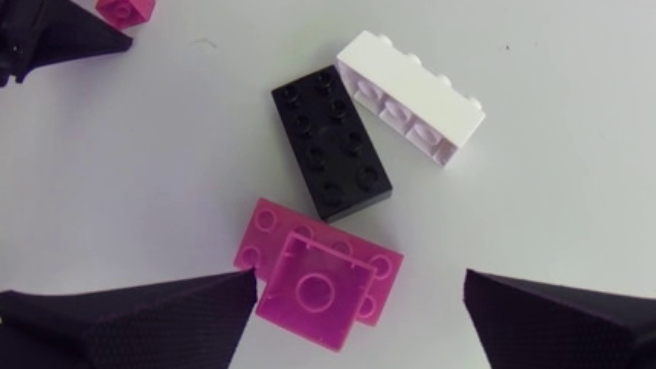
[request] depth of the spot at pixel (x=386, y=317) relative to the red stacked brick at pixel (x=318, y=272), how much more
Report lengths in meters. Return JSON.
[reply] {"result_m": 0.031}
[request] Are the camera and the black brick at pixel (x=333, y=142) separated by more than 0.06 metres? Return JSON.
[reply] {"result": true}
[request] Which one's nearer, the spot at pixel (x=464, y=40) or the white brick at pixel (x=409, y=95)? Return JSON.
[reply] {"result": "white brick at pixel (x=409, y=95)"}
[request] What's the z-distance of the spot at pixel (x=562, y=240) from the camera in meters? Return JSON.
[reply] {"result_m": 0.138}
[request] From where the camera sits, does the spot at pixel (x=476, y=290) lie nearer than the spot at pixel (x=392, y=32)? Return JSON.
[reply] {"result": true}
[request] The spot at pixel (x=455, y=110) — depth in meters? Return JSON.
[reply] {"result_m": 0.127}
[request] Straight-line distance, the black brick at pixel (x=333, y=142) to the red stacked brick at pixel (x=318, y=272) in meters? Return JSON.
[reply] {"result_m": 0.056}
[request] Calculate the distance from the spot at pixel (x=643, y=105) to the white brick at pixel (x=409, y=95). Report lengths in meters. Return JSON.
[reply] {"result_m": 0.161}
